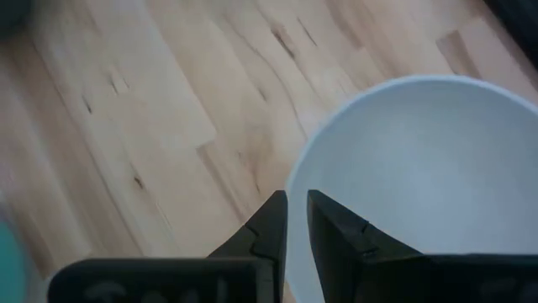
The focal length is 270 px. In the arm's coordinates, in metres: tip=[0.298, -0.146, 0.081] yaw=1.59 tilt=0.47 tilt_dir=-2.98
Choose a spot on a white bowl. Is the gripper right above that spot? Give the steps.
White bowl: pixel (420, 168)
Where the gripper would land: (293, 191)
Error right in the picture: about 0.089 m
Error up in the picture: about 0.016 m
Picture right, in the arm's axes = (cos(yaw), sin(yaw)) = (cos(1.59), sin(1.59)) = (-0.019, 1.000)
Picture up, in the arm's axes = (-sin(yaw), cos(yaw)) = (-1.000, -0.019)
Move = error right * picture right + error up * picture up = 0.089 * (-0.019, 1.000) + 0.016 * (-1.000, -0.019) = (-0.018, 0.089) m
Target = tip + move = (0.298, -0.146) + (-0.018, 0.089) = (0.280, -0.057) m
Distance to move = sqrt((-0.018)^2 + 0.089^2) = 0.091 m
Lined up (within 0.02 m)? 0.091 >= 0.02, so no
